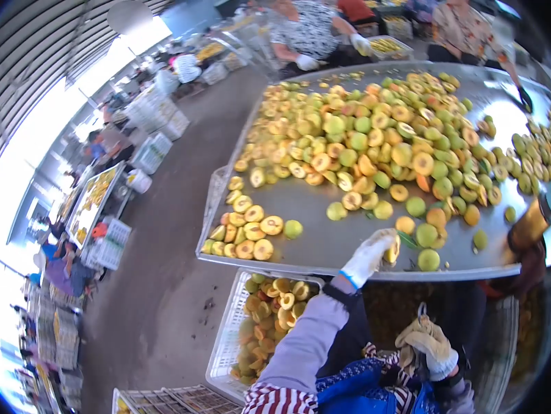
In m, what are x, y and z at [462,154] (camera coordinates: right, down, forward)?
(0.586, -0.160, 0.447)

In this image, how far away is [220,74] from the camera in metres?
3.266

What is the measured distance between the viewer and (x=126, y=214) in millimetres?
2253

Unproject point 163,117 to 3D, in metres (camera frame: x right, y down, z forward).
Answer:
(-1.464, -1.176, 2.318)

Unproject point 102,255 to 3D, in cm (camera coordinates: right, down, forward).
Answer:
(-178.2, 50.8, 160.1)

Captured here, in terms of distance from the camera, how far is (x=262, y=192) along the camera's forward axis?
0.821 metres

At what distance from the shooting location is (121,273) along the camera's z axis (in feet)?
5.455

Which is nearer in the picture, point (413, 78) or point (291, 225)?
point (291, 225)

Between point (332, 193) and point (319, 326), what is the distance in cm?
46.1

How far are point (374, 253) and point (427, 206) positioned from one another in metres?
0.289

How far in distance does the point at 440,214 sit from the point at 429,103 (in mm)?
436

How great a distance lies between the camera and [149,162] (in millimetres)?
2240

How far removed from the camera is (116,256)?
1.749 meters

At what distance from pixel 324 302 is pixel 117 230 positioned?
7.308 feet

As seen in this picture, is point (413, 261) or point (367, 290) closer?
point (413, 261)

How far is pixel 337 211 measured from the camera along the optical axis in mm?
608

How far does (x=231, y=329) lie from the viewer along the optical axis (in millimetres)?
765

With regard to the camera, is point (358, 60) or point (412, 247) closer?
point (412, 247)

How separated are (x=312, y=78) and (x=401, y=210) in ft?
3.115

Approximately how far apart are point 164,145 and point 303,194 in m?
2.408

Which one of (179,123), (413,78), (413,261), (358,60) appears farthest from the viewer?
(179,123)

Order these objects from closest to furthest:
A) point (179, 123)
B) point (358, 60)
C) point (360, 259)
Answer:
1. point (360, 259)
2. point (358, 60)
3. point (179, 123)

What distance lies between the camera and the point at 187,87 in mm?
3944
